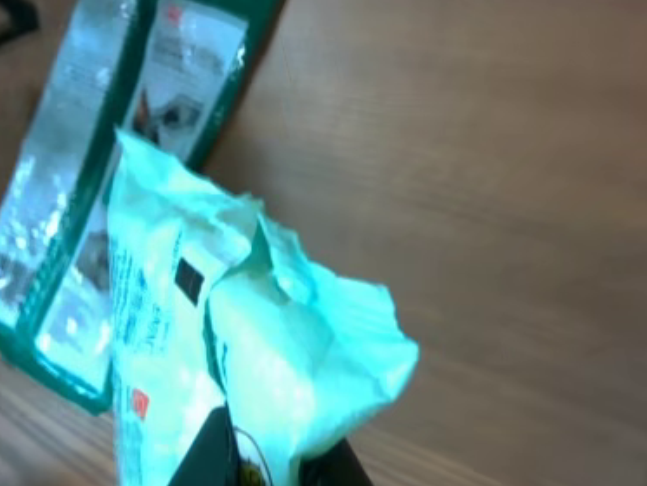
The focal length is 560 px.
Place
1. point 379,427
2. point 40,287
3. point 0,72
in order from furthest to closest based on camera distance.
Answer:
point 0,72, point 40,287, point 379,427

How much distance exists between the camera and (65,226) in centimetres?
35.2

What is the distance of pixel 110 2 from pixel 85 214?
0.448ft

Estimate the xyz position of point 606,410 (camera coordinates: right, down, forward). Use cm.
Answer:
(12.3, 7.3, 25.9)

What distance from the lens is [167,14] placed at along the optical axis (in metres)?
0.33

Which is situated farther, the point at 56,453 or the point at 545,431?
the point at 56,453

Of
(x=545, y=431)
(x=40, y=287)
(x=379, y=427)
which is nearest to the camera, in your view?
(x=545, y=431)

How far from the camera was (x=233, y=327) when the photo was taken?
0.264 feet

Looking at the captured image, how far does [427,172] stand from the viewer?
0.29m

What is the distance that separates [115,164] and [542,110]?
243mm

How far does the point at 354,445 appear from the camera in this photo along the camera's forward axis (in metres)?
0.30

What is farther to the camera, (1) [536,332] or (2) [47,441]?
(2) [47,441]

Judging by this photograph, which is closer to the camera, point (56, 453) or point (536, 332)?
point (536, 332)

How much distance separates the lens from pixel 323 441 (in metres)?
0.07

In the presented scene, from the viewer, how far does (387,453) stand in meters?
0.29

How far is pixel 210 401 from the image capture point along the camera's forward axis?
9.1 cm

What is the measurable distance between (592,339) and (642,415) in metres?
0.04

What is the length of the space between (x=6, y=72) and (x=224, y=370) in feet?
1.33

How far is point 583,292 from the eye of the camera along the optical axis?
263 mm

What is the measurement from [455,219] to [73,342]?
24.3cm

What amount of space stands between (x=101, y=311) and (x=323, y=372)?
299 mm

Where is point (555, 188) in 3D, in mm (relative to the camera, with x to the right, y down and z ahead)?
(106, -25, 268)

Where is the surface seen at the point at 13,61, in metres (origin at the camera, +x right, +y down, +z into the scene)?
(-0.228, -0.133, 0.389)
